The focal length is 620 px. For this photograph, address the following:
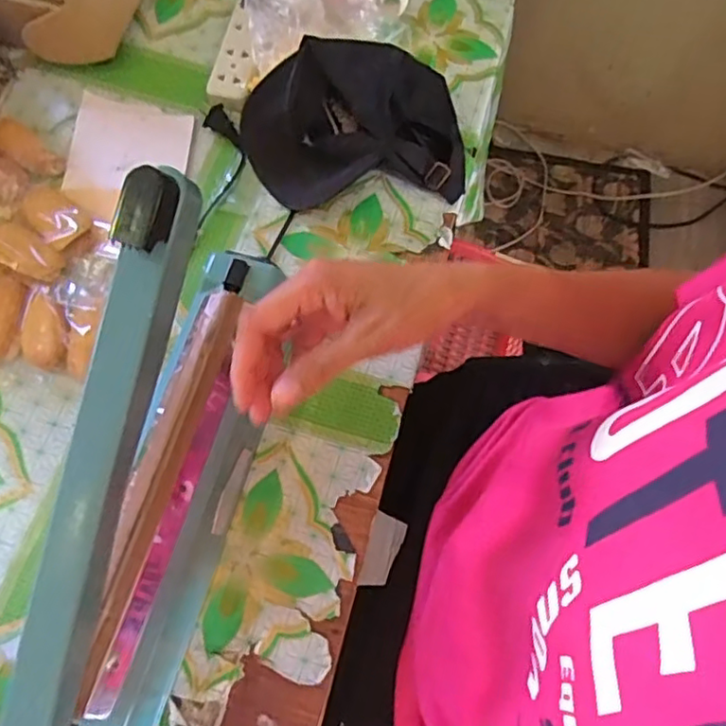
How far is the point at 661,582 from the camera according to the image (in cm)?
24.2

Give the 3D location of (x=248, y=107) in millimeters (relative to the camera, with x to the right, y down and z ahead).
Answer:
(-117, -262, 625)

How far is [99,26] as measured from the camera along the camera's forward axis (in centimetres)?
62.3

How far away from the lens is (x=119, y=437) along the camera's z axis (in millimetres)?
371

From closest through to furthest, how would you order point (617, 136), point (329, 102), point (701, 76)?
point (329, 102)
point (701, 76)
point (617, 136)

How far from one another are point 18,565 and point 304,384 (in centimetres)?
35.4

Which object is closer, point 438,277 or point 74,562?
point 438,277

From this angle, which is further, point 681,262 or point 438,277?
point 681,262

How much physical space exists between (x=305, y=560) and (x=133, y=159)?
1.391 feet

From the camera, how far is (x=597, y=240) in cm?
125.6

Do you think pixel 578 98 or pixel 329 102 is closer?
pixel 329 102

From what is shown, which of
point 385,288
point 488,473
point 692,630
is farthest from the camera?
point 488,473

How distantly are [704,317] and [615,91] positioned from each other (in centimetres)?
111.1

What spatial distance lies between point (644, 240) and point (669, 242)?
0.232 feet

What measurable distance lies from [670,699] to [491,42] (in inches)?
25.61

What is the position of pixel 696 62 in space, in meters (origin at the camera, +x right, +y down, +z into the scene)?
(0.636, -0.573, 1.141)

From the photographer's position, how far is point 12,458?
54.1 cm

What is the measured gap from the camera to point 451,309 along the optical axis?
0.318m

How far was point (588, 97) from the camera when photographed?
1251mm

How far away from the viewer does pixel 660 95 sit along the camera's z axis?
1227 mm

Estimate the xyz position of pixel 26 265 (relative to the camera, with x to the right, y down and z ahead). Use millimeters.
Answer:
(-306, -89, 565)

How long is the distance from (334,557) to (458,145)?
15.74 inches

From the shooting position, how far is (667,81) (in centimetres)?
119.4
